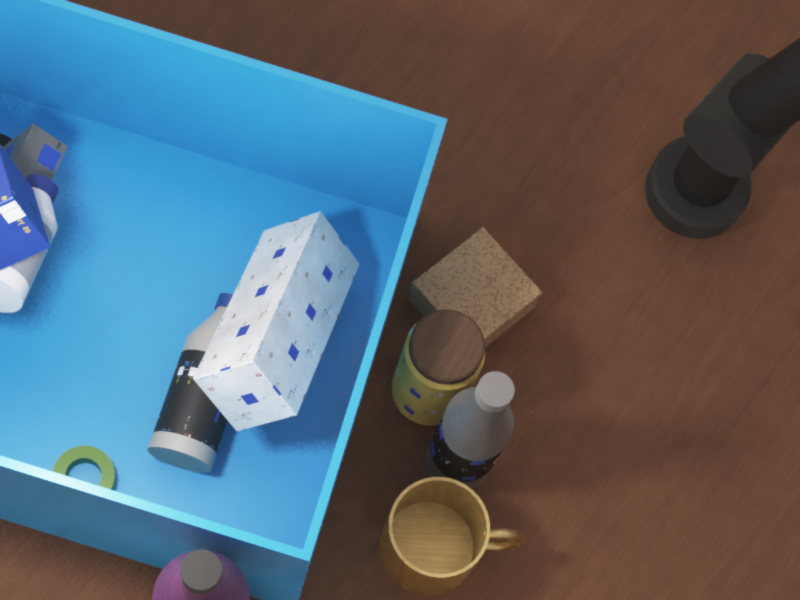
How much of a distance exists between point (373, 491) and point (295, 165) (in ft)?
1.035

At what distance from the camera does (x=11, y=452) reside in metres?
1.644

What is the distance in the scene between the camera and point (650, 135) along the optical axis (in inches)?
71.65

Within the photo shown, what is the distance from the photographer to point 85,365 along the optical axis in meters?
1.678

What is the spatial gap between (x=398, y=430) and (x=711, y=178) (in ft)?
1.229

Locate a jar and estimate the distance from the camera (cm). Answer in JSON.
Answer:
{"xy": [437, 364], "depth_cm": 156.8}

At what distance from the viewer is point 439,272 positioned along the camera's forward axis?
5.577 feet

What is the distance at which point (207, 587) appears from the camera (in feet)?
4.344

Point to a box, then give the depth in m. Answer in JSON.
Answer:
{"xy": [277, 323], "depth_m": 1.562}

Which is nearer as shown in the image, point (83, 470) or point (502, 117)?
point (83, 470)

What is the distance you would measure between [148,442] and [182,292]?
14.8 centimetres

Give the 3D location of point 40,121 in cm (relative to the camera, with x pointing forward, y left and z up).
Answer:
(175.4, 34.6, 17.2)

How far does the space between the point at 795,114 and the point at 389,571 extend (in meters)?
0.535

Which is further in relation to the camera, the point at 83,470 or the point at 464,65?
the point at 464,65

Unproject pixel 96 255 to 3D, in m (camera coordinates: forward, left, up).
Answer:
(1.715, 0.285, 0.042)

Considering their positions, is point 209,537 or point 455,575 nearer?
point 209,537

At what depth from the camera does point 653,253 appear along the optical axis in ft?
5.832

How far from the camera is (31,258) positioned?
152.4 centimetres

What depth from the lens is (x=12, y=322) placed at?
5.527ft
